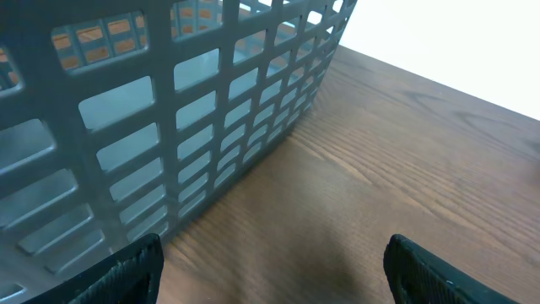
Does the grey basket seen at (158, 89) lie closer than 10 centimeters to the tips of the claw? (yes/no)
yes
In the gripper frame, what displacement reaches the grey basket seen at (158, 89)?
left: 4.4 centimeters, up: 4.7 centimeters, forward: 3.6 centimeters
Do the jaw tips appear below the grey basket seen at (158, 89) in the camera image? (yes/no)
yes
